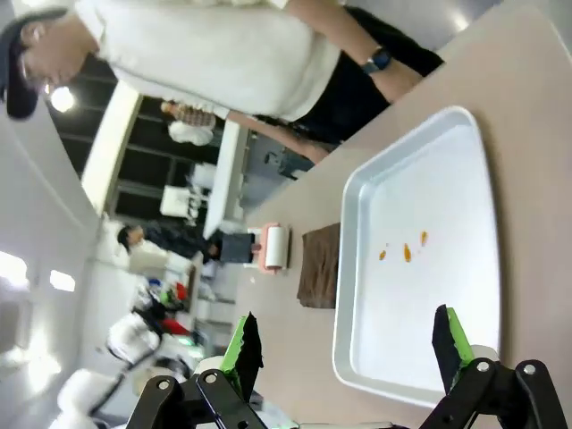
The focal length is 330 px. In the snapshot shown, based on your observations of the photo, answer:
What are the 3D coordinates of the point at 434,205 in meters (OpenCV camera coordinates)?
(0.199, -0.025, 0.391)

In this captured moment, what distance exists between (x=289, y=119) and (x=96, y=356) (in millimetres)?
5259

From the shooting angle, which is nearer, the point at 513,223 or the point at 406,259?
the point at 513,223

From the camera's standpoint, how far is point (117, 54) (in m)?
0.56

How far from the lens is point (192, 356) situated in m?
2.24

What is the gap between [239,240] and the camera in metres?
0.82

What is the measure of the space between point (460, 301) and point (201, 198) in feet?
16.19

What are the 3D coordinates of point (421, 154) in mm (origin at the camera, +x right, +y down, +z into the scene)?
(200, -100, 429)

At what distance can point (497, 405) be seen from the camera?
0.231ft

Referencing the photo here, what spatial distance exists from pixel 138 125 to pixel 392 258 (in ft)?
18.87

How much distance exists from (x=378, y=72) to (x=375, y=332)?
0.43 m

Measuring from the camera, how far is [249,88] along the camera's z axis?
25.44 inches

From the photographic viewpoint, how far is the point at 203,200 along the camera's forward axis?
4996mm

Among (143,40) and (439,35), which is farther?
(439,35)

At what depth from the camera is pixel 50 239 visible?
121.27 inches

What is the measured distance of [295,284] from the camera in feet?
2.43

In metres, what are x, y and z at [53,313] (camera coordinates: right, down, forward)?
(-2.864, 1.116, 3.297)

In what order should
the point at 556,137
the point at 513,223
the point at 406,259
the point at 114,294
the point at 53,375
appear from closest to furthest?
the point at 556,137 → the point at 513,223 → the point at 406,259 → the point at 53,375 → the point at 114,294

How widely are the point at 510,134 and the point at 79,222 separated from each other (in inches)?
193.44

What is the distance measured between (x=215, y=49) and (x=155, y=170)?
5.23 m

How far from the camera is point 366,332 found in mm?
467

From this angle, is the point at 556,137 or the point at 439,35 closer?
the point at 556,137

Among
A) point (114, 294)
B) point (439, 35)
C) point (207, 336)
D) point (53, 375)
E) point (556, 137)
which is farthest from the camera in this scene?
point (114, 294)
